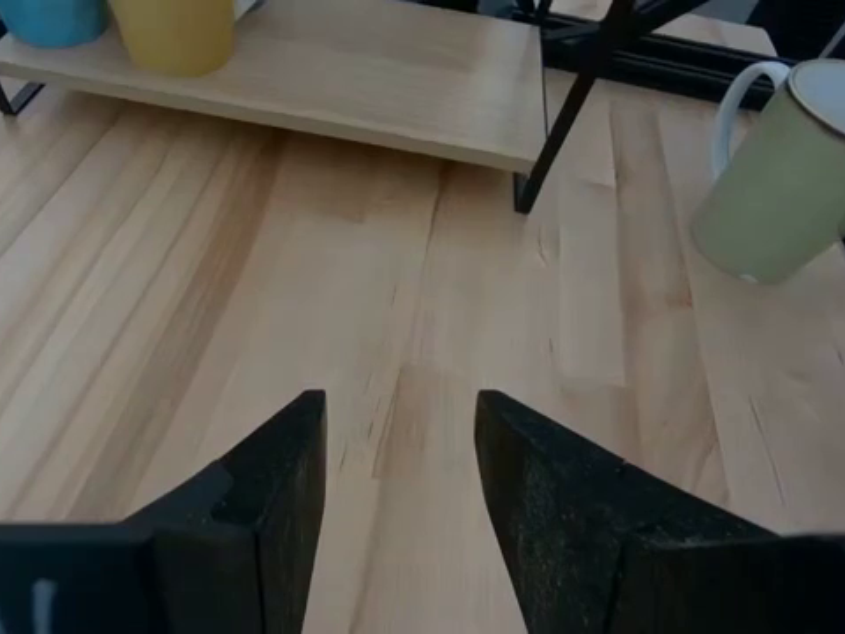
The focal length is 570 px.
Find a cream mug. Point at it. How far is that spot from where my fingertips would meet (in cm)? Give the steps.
Where the fingertips would meet: at (410, 422), depth ≈ 11.0 cm
Cream mug: at (821, 168), depth ≈ 33.0 cm
Forward = object depth - fingertip depth = 33.0 - 11.0 = 22.0 cm
Right of the fingertips ≈ 26.1 cm
Down from the fingertips ≈ -11.0 cm
Total distance = √(forward² + right² + down²) = √(22.0² + 26.1² + (-11.0)²) = 35.9 cm
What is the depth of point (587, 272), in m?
0.391
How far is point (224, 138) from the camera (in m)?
0.439
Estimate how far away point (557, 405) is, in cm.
32.6
